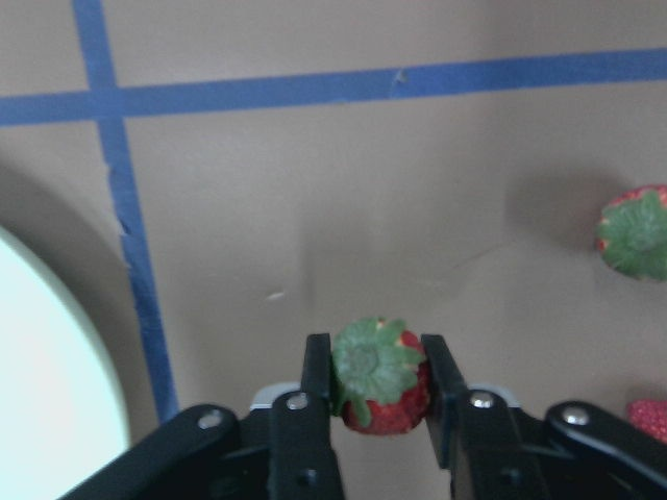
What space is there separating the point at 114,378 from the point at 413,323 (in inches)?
4.39

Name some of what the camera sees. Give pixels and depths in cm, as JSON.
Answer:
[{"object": "strawberry", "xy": [380, 374], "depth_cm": 13.5}]

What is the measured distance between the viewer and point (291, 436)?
9.7 centimetres

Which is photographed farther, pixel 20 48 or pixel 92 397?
pixel 92 397

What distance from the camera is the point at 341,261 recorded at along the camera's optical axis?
18.3cm

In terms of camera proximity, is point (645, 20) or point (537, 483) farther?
point (645, 20)

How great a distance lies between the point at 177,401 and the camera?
20.1cm

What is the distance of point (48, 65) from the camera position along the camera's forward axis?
0.163m

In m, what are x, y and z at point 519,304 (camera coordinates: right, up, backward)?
(0.068, -0.022, -0.187)

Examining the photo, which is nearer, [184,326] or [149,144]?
[149,144]

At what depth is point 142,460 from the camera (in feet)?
0.303

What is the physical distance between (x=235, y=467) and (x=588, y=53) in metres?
0.162

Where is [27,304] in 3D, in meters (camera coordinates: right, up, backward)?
(-0.114, -0.021, -0.176)

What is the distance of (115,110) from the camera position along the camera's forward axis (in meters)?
0.167

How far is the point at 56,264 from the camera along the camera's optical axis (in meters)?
0.183

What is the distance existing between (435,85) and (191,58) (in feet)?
0.269

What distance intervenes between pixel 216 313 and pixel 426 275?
8.2 centimetres

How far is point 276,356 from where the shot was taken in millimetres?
195
